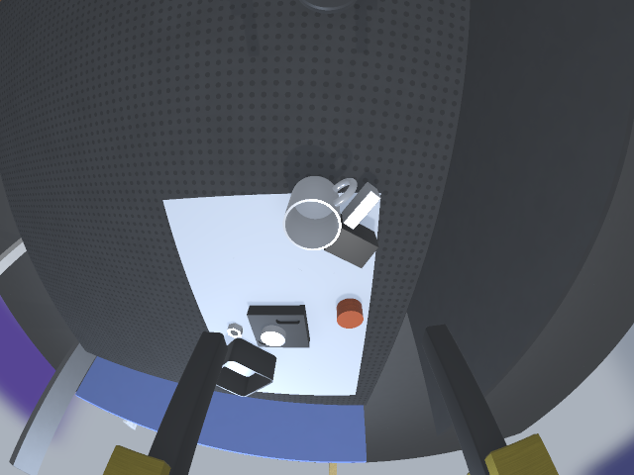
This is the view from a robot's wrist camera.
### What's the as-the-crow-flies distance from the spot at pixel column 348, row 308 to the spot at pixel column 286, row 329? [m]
~0.14 m

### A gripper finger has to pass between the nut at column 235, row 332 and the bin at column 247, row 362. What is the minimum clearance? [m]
~0.02 m

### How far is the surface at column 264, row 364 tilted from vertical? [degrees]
~0°

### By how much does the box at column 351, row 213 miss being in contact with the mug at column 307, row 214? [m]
~0.01 m

